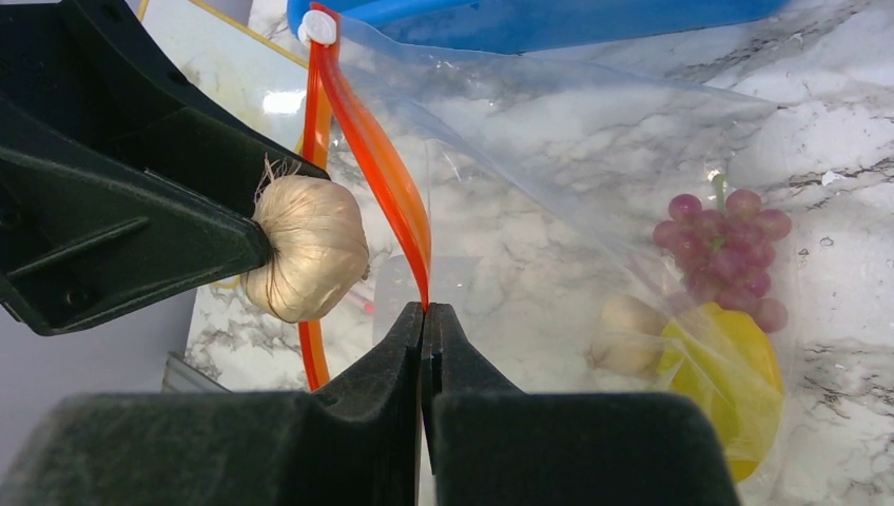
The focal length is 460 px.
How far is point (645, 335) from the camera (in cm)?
29.6
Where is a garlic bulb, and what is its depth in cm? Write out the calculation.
Position in the image: (308, 220)
Endpoints: (295, 322), (322, 179)
Size in pixels = √((322 − 295)² + (322 − 179)²) = 146 px
Actual size ≈ 4.8 cm
Depth = focal length × actual size ÷ size in pixels = 460 × 4.8 ÷ 146 = 15.1 cm
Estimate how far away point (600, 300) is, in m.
0.33
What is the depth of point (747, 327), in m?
0.23
